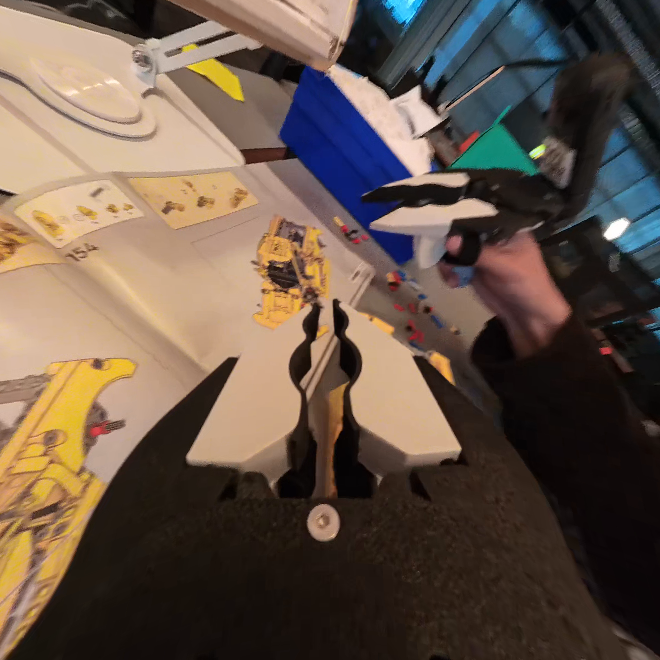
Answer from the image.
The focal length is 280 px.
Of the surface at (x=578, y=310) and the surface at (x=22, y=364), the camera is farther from the surface at (x=578, y=310).
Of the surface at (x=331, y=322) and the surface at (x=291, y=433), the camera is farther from the surface at (x=331, y=322).
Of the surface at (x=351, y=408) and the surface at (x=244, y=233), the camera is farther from the surface at (x=244, y=233).
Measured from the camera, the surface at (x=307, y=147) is 39.8 cm away.
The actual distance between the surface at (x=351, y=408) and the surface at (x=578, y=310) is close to 132.2 cm.
